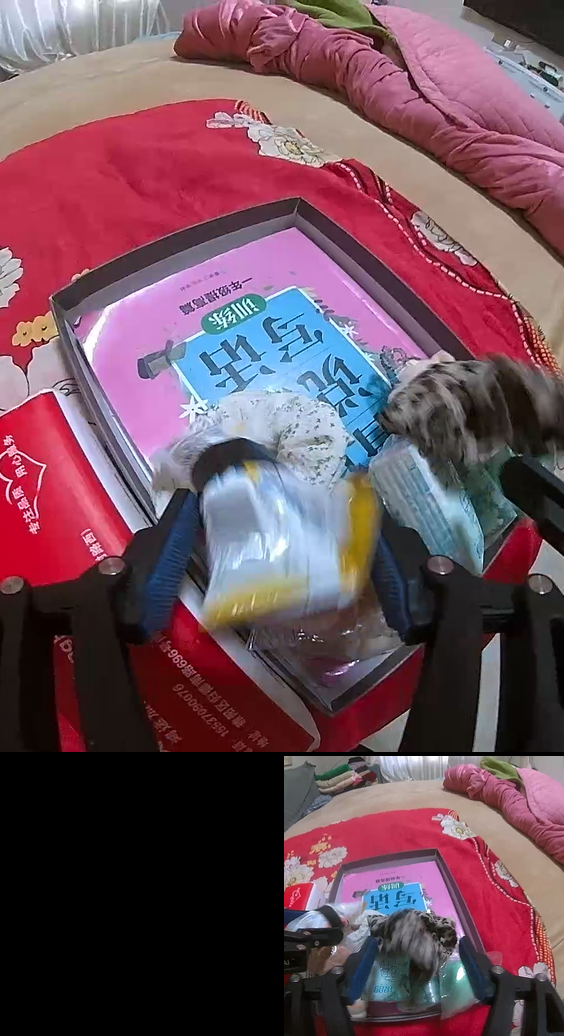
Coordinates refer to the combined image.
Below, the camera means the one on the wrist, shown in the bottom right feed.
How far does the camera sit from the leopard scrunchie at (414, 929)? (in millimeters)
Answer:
125 mm.
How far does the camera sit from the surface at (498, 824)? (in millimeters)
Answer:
538 mm.
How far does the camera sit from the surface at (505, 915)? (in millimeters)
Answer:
248 mm.
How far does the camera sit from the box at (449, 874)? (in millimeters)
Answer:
286 mm.
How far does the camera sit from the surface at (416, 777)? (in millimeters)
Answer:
2060 mm.
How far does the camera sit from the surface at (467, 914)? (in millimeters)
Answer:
228 mm.
